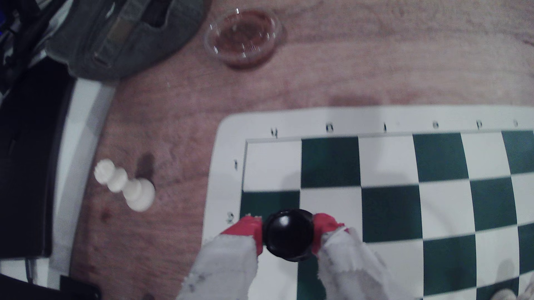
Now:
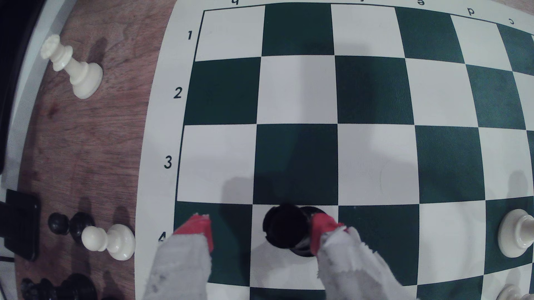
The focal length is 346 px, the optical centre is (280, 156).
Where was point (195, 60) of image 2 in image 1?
[243, 190]
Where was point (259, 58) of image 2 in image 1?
[298, 190]
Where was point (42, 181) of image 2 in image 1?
[101, 275]
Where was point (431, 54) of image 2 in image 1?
[440, 176]
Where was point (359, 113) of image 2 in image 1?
[380, 236]
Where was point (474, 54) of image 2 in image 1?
[477, 168]
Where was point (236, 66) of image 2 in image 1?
[279, 197]
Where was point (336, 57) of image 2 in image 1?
[362, 189]
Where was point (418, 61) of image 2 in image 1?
[430, 186]
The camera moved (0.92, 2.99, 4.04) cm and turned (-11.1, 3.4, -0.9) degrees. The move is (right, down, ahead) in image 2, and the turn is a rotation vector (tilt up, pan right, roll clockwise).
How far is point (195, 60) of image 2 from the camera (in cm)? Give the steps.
In image 1: (243, 190)
Lens distortion: too large to triangulate
Depth ≈ 17.3 cm
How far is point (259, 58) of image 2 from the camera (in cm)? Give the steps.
In image 1: (298, 190)
Lens distortion: small
Corrected for the turn = (298, 190) rotated by (11.1, -3.4, 0.9) degrees = (277, 123)
Shift in y = 123 - 58 = 65 px
Pixels from centre = 123 - 156 = -33 px
Depth = (focal length · move down - pixels from centre · move ahead) / shift = (346 · 2.99 - (-33) · 4.04) / 65 = (1034.54 - (-133.32)) / 65 = 1167.86 / 65 = 18.0 cm
